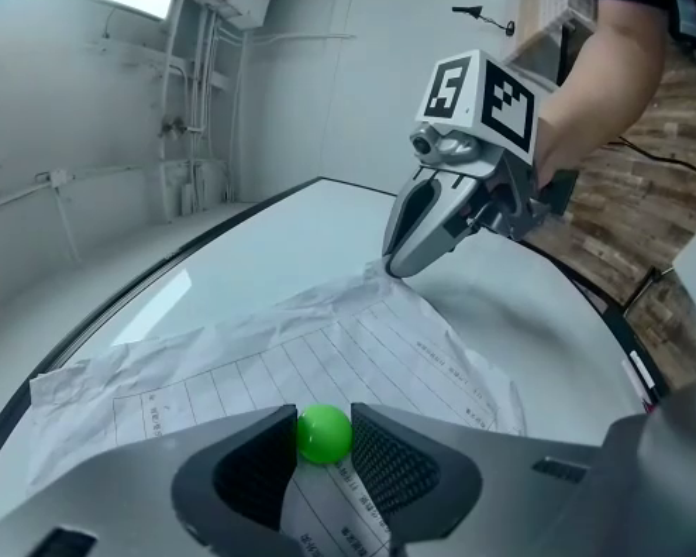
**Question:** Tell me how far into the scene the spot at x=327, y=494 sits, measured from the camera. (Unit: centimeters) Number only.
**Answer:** 7.1

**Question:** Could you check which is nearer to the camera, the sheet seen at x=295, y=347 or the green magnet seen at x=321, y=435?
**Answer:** green magnet

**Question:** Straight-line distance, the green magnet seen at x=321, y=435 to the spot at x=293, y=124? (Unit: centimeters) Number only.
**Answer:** 242.5

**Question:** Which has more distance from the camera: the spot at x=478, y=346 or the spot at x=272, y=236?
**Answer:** spot at x=272, y=236

